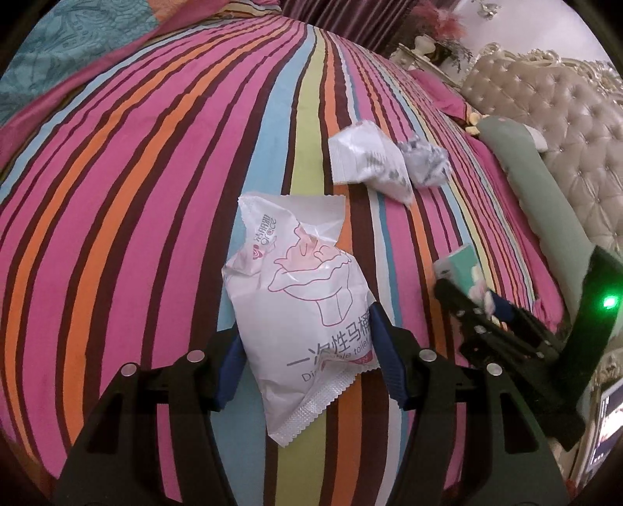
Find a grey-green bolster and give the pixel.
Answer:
(541,194)

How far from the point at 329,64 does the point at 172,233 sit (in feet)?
1.686

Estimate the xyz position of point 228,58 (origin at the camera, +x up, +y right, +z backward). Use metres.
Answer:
(0.308, -0.130, -0.267)

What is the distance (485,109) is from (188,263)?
1.517 m

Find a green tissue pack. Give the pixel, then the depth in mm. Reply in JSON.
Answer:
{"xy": [458, 268], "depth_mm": 162}

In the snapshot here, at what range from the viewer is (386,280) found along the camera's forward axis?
18.8 centimetres

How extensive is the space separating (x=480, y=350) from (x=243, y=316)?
0.144m

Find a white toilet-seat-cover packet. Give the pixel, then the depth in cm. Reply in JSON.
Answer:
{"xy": [300, 307], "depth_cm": 9.0}

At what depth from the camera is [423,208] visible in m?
0.264

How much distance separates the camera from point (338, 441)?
115 mm

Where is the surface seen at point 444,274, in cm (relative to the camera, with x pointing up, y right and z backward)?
(-1.7, 10.7, -17.3)

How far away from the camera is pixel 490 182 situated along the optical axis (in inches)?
20.72

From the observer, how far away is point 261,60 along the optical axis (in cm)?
29.6

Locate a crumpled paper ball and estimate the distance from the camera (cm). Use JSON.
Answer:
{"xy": [426, 164], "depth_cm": 24.7}

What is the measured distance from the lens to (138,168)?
140 mm

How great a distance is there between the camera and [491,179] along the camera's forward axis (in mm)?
538

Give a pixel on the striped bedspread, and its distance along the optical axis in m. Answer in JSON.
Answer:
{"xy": [116, 217], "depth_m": 0.120}

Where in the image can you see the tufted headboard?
[576,129]

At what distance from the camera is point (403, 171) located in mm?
225

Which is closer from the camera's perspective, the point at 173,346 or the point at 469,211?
the point at 173,346

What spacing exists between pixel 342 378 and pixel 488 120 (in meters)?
1.048

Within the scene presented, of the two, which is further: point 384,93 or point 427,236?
point 384,93

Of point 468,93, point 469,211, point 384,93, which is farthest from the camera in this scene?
point 468,93
